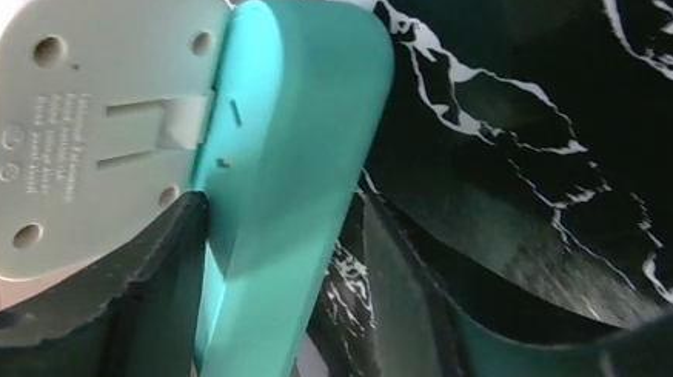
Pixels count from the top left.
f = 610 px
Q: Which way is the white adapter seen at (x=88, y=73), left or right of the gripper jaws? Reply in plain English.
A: To center on the white adapter seen at (x=88, y=73), the arm must translate left.
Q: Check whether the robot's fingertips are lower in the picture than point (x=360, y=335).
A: Nope.
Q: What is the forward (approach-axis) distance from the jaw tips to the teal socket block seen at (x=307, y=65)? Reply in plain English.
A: Counting only the direction the gripper points, the teal socket block seen at (x=307, y=65) is ahead of the jaw tips by 5 millimetres.
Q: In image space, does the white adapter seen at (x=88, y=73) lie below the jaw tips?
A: Nope.
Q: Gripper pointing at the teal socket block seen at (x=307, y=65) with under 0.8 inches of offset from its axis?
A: Nope.
